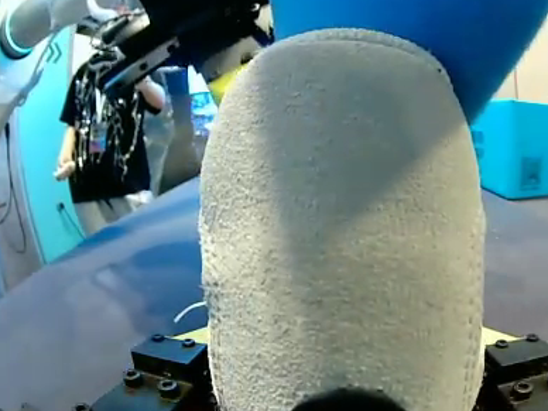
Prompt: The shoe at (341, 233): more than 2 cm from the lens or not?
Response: Yes.

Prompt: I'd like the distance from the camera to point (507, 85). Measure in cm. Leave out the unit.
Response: 175.0

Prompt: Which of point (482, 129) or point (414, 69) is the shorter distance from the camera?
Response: point (414, 69)

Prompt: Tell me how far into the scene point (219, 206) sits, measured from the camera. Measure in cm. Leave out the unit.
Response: 6.6

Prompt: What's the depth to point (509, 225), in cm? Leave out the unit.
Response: 24.1

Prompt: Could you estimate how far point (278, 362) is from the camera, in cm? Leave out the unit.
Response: 5.4

